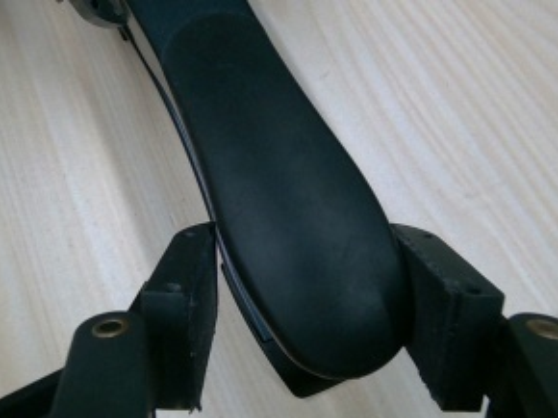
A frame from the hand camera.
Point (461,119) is zero centimetres above the table.
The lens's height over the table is eighteen centimetres.
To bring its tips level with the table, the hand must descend seven centimetres.
